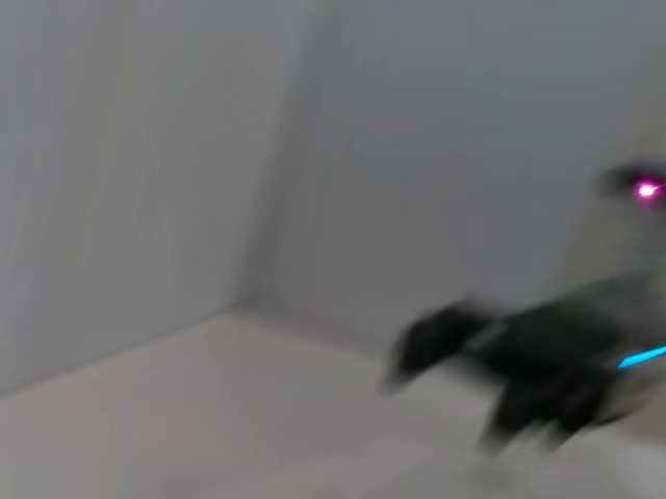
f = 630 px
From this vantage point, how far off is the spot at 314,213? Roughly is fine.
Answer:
approximately 82 centimetres
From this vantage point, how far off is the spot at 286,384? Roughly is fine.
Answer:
approximately 61 centimetres
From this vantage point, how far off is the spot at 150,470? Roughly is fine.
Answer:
approximately 43 centimetres
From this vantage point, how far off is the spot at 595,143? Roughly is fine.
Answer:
approximately 69 centimetres
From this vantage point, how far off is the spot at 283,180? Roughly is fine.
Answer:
approximately 79 centimetres
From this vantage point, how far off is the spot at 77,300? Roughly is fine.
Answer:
approximately 52 centimetres
